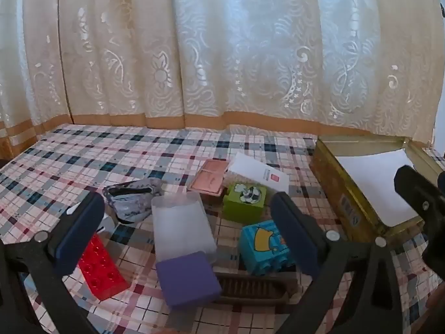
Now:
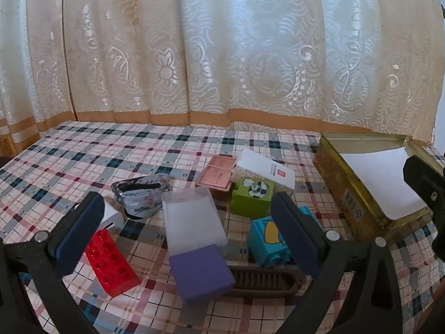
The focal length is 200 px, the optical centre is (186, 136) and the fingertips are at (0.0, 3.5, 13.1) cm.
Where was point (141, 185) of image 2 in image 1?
[131, 190]
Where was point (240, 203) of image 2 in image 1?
[231, 208]
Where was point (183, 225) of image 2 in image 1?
[172, 231]
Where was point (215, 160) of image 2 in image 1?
[208, 164]
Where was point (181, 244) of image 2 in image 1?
[169, 250]
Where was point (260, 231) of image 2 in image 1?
[250, 238]
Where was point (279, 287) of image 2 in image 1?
[270, 295]
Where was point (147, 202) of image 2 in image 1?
[138, 207]
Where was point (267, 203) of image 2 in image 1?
[259, 209]
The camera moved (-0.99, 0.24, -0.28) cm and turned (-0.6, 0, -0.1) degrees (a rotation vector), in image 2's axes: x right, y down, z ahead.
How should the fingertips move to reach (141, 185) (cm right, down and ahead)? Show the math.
Same point in image 1: (131, 190)
Lens distortion: small
Without the rotation = (131, 190) rotated by (0.6, 0, 0.1) degrees = (131, 188)
Disparity in x = 131 − 141 = -10 px
Pixels from centre = 131 − 186 = -55 px
Depth = (focal length × move right − pixels from centre × move ahead) / disparity = (200 × (-0.99) − (-55) × (-0.28)) / (-10) = (-198 − 15.4) / (-10) = -213.4 / (-10) = 21.3 cm
Right of the camera ≈ -5.0 cm
Down from the camera ≈ 5.4 cm
Offset = (right, down, depth) − fingertips = (-5.0, 5.4, 21.3) − (0.0, 3.5, 13.1) = (-5.0, 1.9, 8.2) cm
Would closing now pinch that exact spot? no
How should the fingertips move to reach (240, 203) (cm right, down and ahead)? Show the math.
Same point in image 1: (231, 208)
Lens distortion: small
Without the rotation = (231, 208) rotated by (0.6, 0, 0.1) degrees = (231, 206)
Disparity in x = 231 − 240 = -9 px, too small to triangulate
Depth ≈ 19.7 cm
Right of the camera ≈ 5.7 cm
Down from the camera ≈ 7.0 cm
Offset = (right, down, depth) − fingertips = (5.7, 7.0, 19.7) − (0.0, 3.5, 13.1) = (5.7, 3.5, 6.6) cm
Would closing now pinch that exact spot? no
